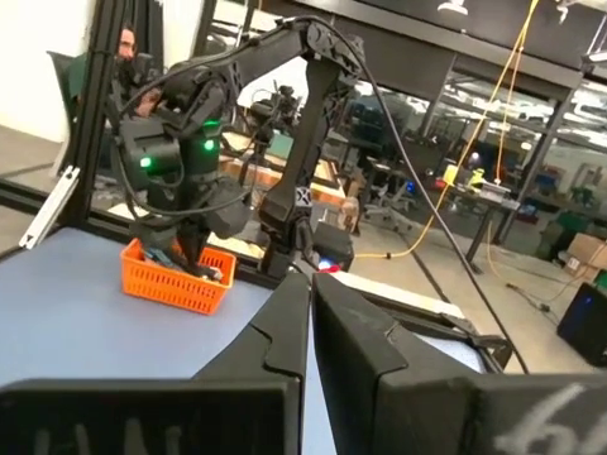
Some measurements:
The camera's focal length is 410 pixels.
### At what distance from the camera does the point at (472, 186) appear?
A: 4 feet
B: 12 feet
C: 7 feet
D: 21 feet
B

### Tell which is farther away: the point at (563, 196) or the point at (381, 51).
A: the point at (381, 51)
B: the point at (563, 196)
B

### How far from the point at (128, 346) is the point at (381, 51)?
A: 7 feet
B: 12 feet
B

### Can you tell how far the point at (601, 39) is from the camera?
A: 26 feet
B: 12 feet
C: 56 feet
B

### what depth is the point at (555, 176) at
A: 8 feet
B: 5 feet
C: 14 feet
C

